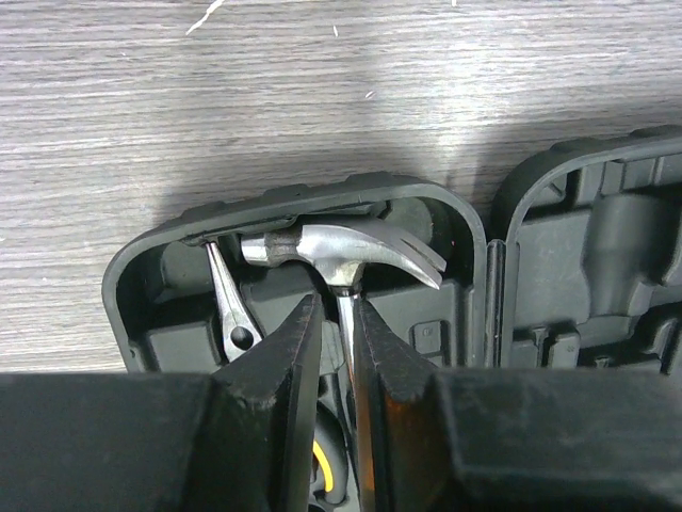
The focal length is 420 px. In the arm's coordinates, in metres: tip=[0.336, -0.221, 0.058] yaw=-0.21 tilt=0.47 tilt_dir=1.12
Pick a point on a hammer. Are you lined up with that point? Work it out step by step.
Hammer: at (341, 251)
Going straight down, the gripper lands at: (329, 292)
Offset right in the picture ~ 0.003 m
Offset up in the picture ~ 0.019 m
Picture right, in the arm's axes = (cos(yaw), sin(yaw)) = (cos(-0.21), sin(-0.21)) = (0.978, -0.208)
Picture up, in the arm's axes = (-sin(yaw), cos(yaw)) = (0.208, 0.978)
Move = offset right * picture right + offset up * picture up = 0.003 * (0.978, -0.208) + 0.019 * (0.208, 0.978) = (0.007, 0.018) m
New position = tip + move = (0.336, -0.221) + (0.007, 0.018) = (0.343, -0.203) m
Distance to move = sqrt(0.007**2 + 0.018**2) = 0.019 m
Lined up (within 0.02 m)? 0.019 < 0.02, so yes
